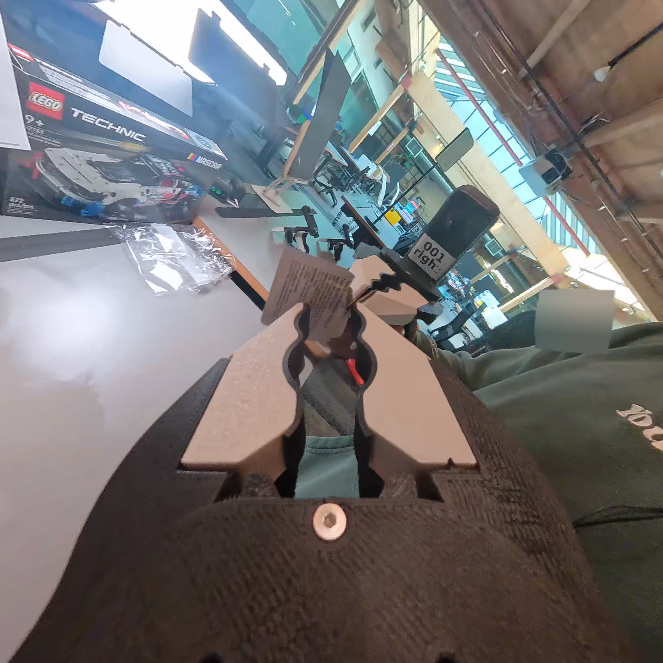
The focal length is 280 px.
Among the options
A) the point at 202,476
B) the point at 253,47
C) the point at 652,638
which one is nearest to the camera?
the point at 202,476

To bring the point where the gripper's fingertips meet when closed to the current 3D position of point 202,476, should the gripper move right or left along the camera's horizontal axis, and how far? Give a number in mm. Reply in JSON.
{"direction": "left", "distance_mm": 28}

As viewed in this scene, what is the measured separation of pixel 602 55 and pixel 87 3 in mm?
4691

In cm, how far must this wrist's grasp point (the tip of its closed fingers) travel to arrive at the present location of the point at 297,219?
144.2

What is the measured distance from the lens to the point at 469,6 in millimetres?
3735

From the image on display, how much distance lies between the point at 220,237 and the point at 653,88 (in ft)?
14.552

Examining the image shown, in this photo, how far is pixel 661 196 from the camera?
3.563m

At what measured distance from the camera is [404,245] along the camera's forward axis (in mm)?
3693

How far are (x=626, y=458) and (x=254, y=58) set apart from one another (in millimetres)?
692

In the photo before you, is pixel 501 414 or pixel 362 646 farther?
pixel 501 414

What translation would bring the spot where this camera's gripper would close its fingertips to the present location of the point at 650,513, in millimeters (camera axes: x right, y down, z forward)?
(177, 116, 2)

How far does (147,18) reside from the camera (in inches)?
18.27

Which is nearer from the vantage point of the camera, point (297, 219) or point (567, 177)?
point (297, 219)

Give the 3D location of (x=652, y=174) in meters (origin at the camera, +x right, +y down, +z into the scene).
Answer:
(3.965, -1.936, 3.432)

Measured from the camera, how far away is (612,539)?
155 mm

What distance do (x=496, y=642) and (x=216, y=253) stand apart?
0.921 metres

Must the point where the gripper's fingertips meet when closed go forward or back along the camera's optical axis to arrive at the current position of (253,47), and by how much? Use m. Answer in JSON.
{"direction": "forward", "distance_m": 0.299}

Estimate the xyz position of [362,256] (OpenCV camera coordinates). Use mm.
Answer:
(24, -59, 218)

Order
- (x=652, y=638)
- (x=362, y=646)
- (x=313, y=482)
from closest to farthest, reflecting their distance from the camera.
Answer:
(x=362, y=646) < (x=652, y=638) < (x=313, y=482)

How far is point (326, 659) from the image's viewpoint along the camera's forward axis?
3.7 centimetres

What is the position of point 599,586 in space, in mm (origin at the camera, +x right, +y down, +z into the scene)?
(140, 133, 146)

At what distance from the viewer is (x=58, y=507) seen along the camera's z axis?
1.169 feet

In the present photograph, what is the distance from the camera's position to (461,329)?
3909 mm

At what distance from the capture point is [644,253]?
13.926ft

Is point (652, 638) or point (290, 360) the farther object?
point (652, 638)

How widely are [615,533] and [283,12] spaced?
22.540 ft

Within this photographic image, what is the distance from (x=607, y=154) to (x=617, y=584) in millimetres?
5845
